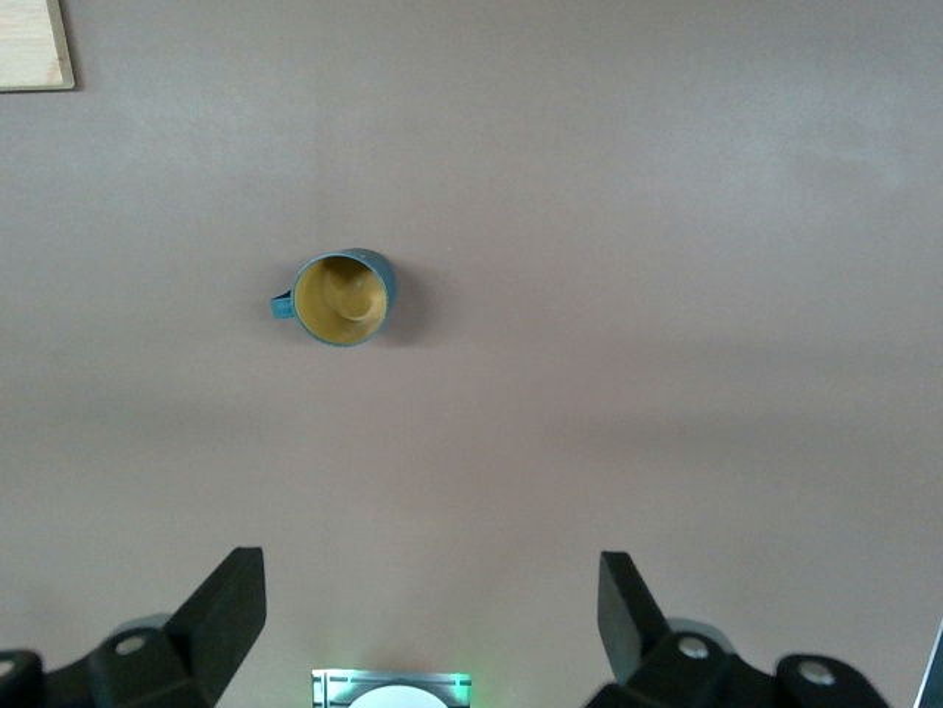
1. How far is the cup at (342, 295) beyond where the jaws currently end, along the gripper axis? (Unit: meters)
0.426
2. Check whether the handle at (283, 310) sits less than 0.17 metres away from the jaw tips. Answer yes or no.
No.
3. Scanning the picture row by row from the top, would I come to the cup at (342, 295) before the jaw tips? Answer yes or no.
Yes.
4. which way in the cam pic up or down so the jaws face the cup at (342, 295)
up
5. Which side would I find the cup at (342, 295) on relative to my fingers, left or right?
left
